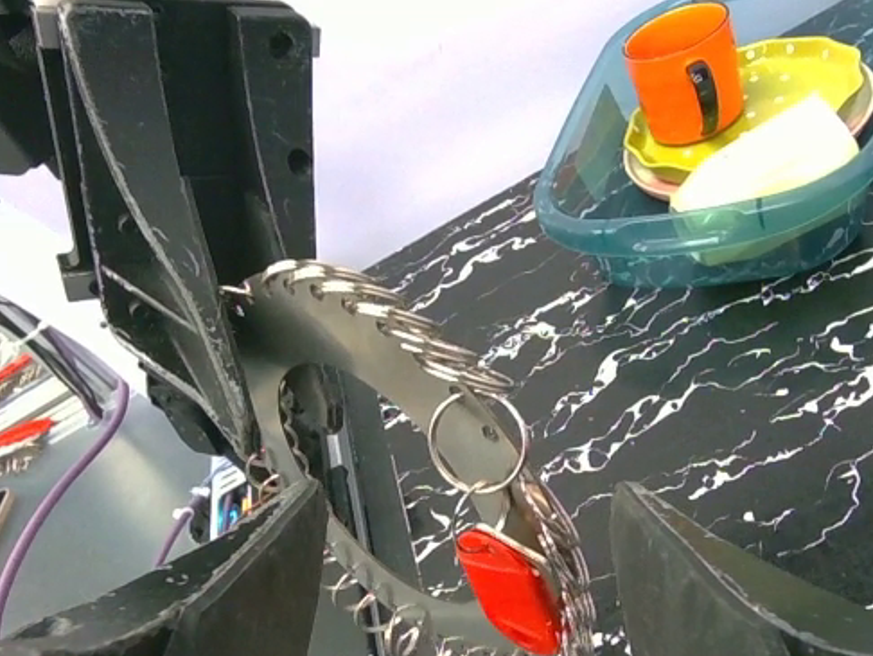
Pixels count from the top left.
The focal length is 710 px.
### From this photo, how wide is the orange cup? Report lengths in cm.
8.1 centimeters

### Estimate the distance between the camera and the orange cup. Report lengths in cm.
54.4 centimeters

